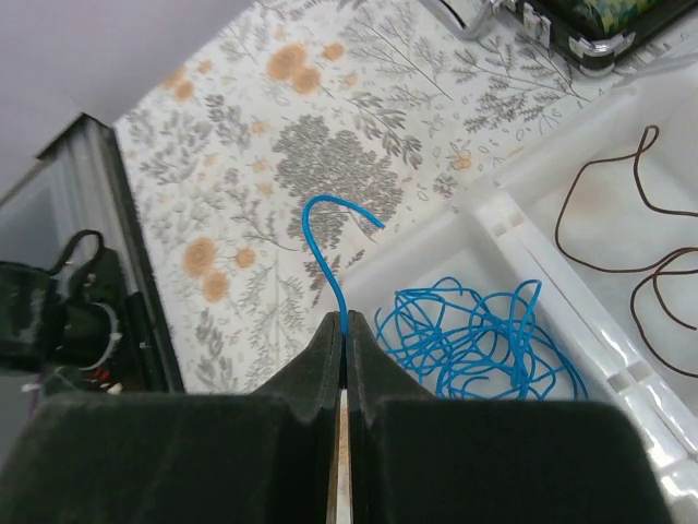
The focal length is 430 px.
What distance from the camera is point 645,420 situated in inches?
6.94

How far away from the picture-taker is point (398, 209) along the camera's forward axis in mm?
342

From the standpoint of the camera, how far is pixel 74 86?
1.745 ft

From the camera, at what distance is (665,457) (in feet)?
0.559

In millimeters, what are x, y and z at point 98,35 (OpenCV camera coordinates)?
(-295, -272, 499)

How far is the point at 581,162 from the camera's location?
0.907 feet

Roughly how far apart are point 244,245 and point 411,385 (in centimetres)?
33.3

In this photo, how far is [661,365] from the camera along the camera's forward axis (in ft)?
0.792

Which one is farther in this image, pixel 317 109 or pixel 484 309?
pixel 317 109

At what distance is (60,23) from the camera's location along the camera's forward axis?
0.474 metres

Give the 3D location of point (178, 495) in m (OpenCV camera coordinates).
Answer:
(-0.012, 0.016, 0.030)

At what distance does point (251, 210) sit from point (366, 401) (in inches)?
13.87

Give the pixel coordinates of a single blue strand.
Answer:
(310, 236)

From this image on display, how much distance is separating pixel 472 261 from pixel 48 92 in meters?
0.553

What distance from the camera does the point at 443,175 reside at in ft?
1.097

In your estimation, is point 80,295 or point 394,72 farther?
point 80,295

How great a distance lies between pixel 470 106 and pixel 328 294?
7.43 inches

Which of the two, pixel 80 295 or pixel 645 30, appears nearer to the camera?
pixel 645 30
